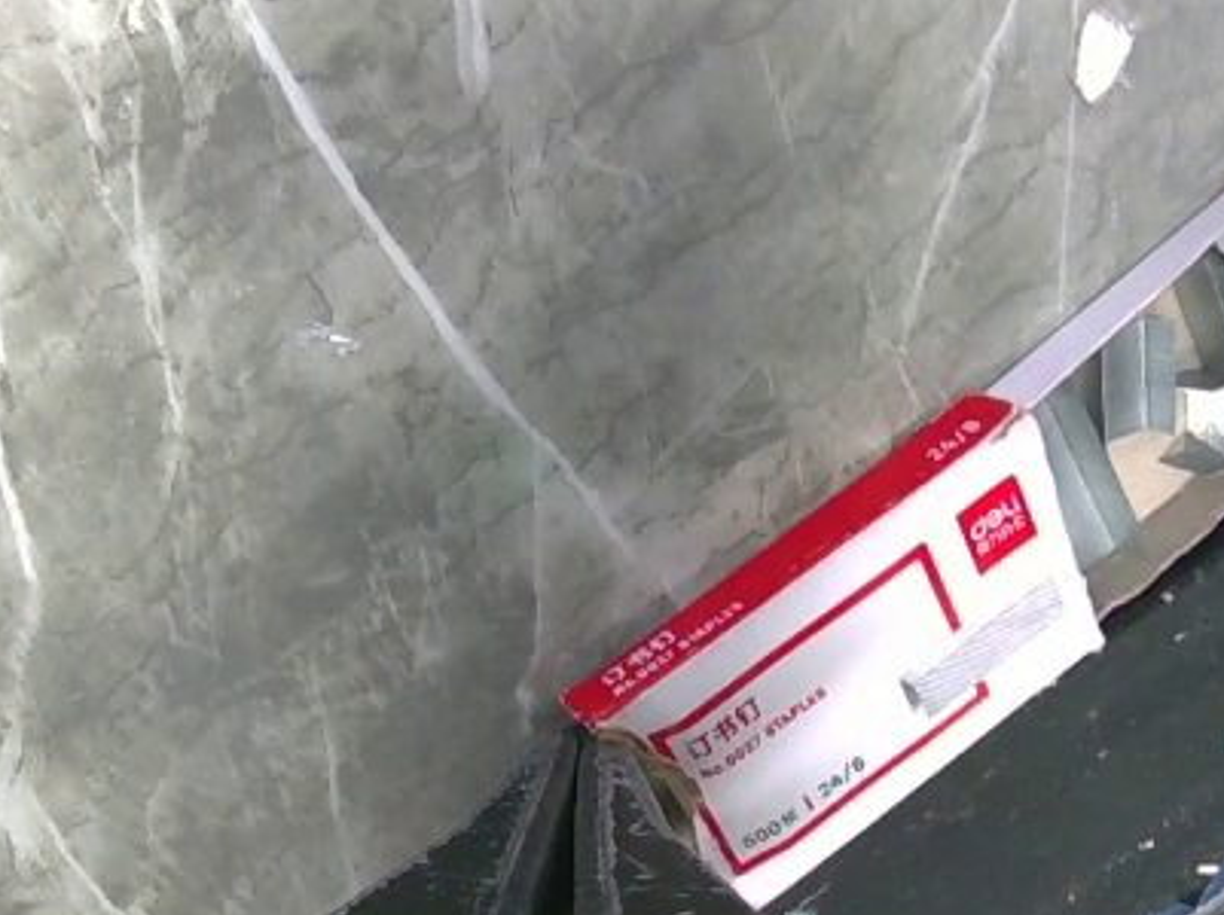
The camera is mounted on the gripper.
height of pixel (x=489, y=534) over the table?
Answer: 0mm
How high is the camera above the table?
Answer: 129mm
